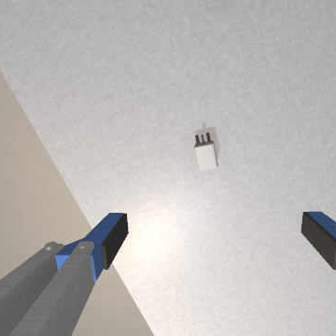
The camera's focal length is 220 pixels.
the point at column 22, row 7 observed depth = 17.3 in.
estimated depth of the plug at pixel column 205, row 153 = 16.1 in.
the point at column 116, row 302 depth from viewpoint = 71.8 in.
